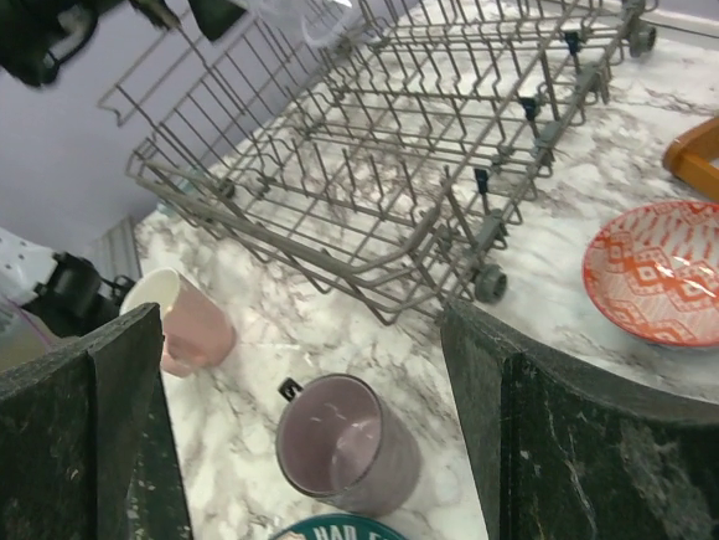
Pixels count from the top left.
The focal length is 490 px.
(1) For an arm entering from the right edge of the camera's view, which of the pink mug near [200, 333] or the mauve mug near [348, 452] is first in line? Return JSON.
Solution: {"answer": "the mauve mug"}
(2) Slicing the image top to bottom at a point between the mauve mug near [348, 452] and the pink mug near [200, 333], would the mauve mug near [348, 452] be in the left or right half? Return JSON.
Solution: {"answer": "right"}
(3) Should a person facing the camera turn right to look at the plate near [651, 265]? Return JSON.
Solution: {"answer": "no"}
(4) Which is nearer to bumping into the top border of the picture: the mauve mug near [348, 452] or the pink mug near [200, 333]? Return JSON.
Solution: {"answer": "the pink mug"}
